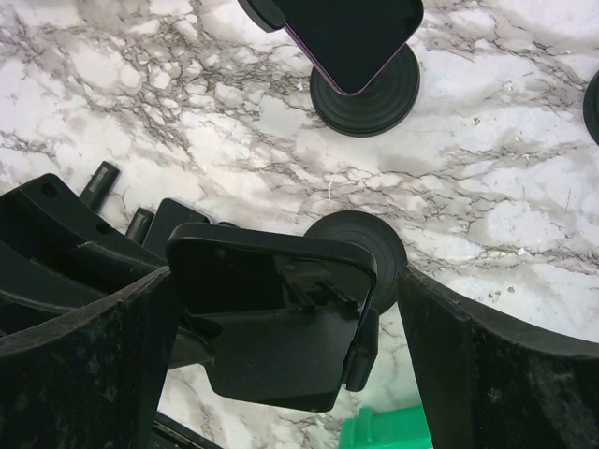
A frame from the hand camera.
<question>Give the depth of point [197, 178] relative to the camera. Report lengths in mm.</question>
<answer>420 mm</answer>
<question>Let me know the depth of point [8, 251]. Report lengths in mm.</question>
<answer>157 mm</answer>
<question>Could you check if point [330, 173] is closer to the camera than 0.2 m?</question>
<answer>nope</answer>
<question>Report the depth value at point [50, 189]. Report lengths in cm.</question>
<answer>18.5 cm</answer>
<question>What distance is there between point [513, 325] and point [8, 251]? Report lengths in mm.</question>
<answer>191 mm</answer>
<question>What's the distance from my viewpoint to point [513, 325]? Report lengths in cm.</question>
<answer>8.4 cm</answer>
